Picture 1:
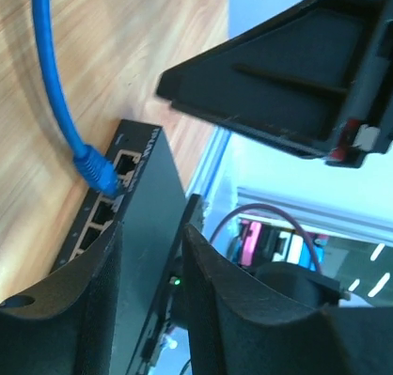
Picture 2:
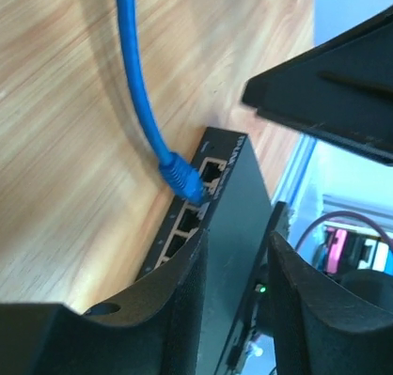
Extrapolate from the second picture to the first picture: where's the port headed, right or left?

left

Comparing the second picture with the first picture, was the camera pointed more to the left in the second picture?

yes

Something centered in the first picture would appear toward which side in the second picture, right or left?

right

